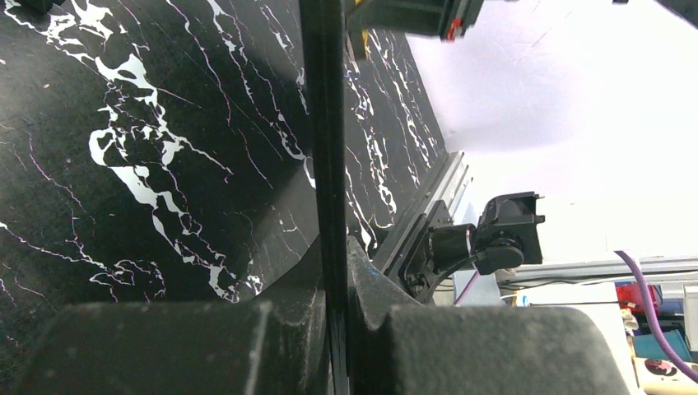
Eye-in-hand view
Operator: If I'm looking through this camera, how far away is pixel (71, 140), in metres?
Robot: It's roughly 0.180 metres from the lens.
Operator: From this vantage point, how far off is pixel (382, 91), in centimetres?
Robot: I'd say 48.6 centimetres.
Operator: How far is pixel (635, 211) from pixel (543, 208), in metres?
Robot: About 0.086 metres.
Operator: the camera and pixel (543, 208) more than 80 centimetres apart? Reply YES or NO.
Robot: NO.
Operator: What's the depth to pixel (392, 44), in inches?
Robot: Somewhere near 21.5 inches.
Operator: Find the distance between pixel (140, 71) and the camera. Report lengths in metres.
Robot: About 0.217 metres from the camera.
